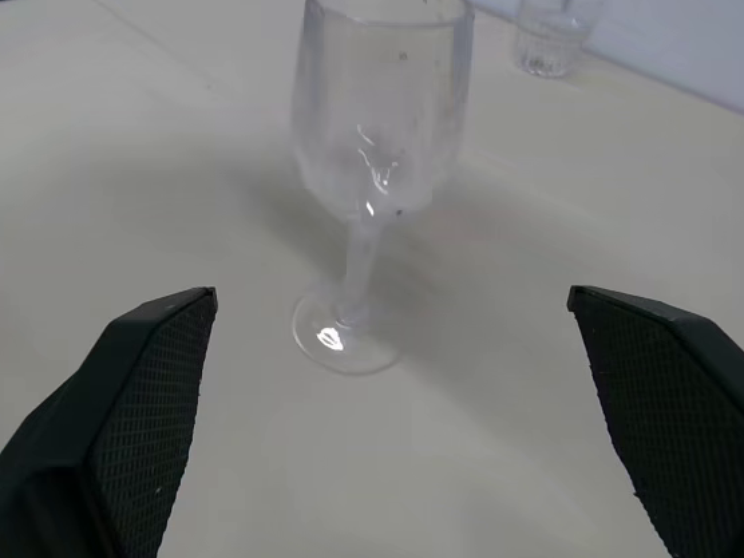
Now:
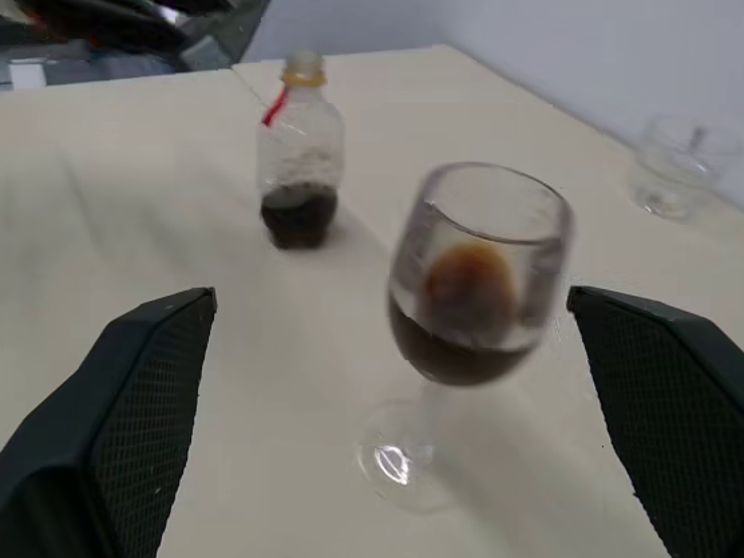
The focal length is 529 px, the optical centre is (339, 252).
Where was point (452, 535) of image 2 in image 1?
[400, 386]
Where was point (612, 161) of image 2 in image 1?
[494, 36]
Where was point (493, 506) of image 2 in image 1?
[433, 353]
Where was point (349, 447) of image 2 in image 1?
[284, 330]
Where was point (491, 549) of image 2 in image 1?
[438, 389]
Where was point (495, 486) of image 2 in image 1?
[432, 335]
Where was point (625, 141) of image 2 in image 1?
[503, 16]
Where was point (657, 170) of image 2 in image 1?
[537, 32]
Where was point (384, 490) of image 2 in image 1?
[326, 361]
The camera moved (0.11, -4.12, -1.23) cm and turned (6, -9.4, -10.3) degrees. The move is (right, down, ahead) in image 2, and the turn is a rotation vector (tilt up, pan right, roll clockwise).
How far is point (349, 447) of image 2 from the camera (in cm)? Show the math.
Match in image 1: (284, 330)
Lens distortion: small
Without the rotation = (284, 330) rotated by (-6, 9.4, 10.3) degrees = (352, 383)
Disparity in y = 383 - 447 = -64 px
Pixels from centre = 383 - 252 = 131 px
Depth = (focal length * move down - pixels from centre * move ahead) / disparity = (529 * (-4.12) - 131 * (-1.23)) / (-64) = (-2179.48 - (-161.13)) / (-64) = -2018.35 / (-64) = 31.5 cm
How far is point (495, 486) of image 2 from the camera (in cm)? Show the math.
Match in image 1: (432, 335)
Lens distortion: small
Without the rotation = (432, 335) rotated by (-6, 9.4, 10.3) degrees = (505, 422)
Disparity in y = 422 - 486 = -64 px
Pixels from centre = 422 - 252 = 170 px
Depth = (focal length * move down - pixels from centre * move ahead) / disparity = (529 * (-4.12) - 170 * (-1.23)) / (-64) = (-2179.48 - (-209.1)) / (-64) = -1970.38 / (-64) = 30.8 cm
